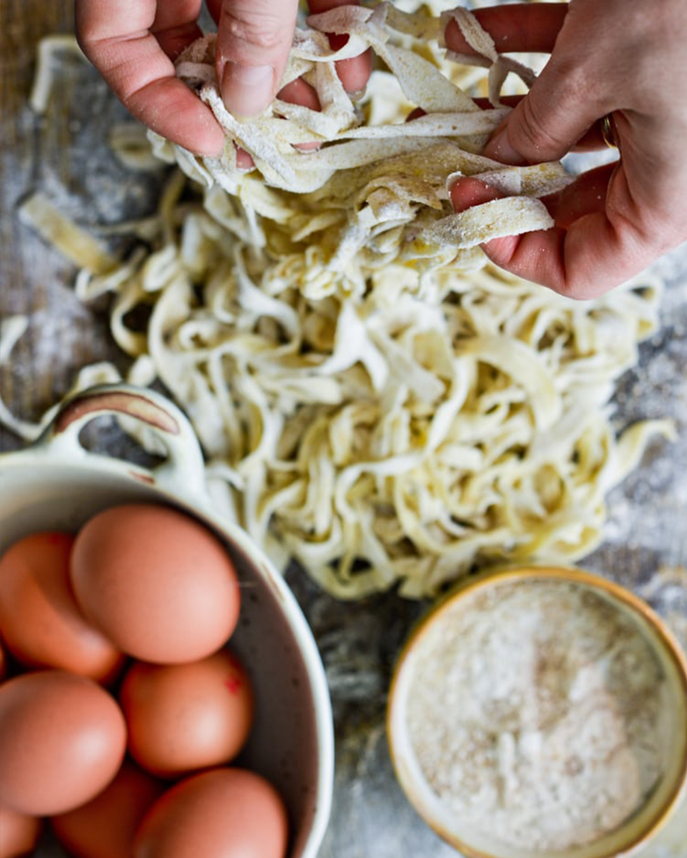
The brown egg at pixel (x=156, y=583) width? Roughly is fine. Write numbers in words.
Two inches
Tell me the actual length of the bowl handle at pixel (x=145, y=412). Roughly is fine. Write numbers in words.
Two inches
Tell me how far into the scene the bowl handle at pixel (x=145, y=412) sits, measured from the camera. Roughly is fine. Write numbers in words.
Sixteen inches
How far away from the viewer does the brown egg at pixel (x=156, y=583) sit? Roughly is fine. Write numbers in words.
Sixteen inches
